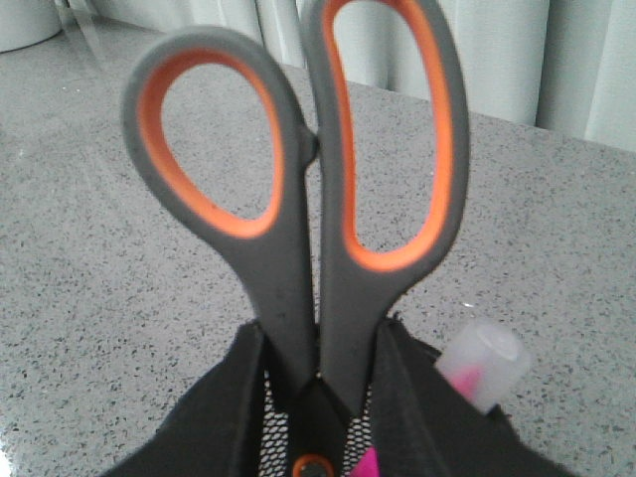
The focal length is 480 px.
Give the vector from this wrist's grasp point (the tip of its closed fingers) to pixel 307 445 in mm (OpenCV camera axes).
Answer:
(-4, 21, 1)

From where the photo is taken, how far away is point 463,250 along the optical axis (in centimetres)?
30.1

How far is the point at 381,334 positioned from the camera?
0.333ft

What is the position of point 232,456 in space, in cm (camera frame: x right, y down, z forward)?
(-1.2, 3.1, 6.6)

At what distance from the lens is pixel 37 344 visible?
11.08 inches

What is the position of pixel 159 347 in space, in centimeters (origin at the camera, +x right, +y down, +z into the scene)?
(-8.9, 6.6, 26.9)

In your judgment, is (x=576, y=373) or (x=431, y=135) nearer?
(x=576, y=373)

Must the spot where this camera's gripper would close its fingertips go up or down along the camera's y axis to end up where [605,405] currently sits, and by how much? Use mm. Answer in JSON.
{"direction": "down", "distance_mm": 46}

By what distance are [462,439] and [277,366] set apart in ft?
0.170

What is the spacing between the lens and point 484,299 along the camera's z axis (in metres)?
0.269

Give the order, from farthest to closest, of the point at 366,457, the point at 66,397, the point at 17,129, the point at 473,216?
the point at 17,129 → the point at 473,216 → the point at 66,397 → the point at 366,457

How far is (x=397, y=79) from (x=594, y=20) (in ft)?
0.675

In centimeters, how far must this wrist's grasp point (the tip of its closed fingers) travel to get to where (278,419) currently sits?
3.7

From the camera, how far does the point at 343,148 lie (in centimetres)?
9.0

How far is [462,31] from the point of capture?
1.342 feet

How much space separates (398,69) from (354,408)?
45.3 centimetres

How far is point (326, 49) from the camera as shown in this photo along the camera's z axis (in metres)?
0.089

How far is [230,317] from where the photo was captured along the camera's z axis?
0.922 feet

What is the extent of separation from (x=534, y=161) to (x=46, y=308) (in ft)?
1.153

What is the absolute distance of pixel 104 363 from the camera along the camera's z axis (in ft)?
0.870

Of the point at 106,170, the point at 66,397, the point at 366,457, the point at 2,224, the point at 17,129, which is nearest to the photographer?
the point at 366,457

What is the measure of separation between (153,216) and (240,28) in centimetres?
35.9

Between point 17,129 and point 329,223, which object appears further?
point 17,129

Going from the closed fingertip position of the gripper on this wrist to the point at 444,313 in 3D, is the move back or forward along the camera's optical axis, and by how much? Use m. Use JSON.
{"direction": "forward", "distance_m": 0.147}

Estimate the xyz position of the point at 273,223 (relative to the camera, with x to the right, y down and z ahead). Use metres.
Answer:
(-0.010, -0.001, 0.102)

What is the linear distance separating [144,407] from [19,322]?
116 mm

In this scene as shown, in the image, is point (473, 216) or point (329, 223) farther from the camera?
point (473, 216)
